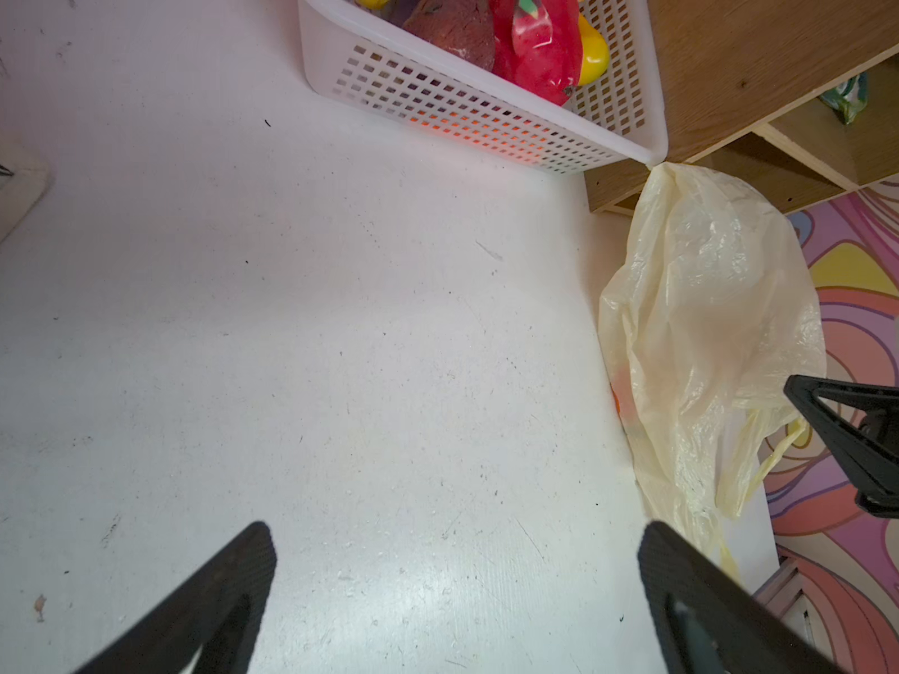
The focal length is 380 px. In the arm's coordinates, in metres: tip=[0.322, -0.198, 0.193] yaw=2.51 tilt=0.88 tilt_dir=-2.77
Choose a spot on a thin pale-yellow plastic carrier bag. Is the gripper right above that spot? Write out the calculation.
Thin pale-yellow plastic carrier bag: at (701, 303)
Where the gripper would land: (299, 478)
Gap right in the image: about 0.326 m
Gap up in the image: about 0.136 m
Image right, in the arm's axes = (cos(yaw), sin(yaw)) = (cos(2.51), sin(2.51)) = (-0.807, 0.590)
Image up, in the arm's axes = (-sin(yaw), cos(yaw)) = (-0.590, -0.807)
Move = gap right * image right + gap up * image up = 0.326 * (-0.807, 0.590) + 0.136 * (-0.590, -0.807) = (-0.343, 0.083) m
Target = tip + move = (0.322, -0.198) + (-0.343, 0.083) = (-0.021, -0.115) m
Length of the move = sqrt((-0.343)^2 + 0.083^2) = 0.353 m
Lined up (within 0.02 m)? 0.353 >= 0.02, so no
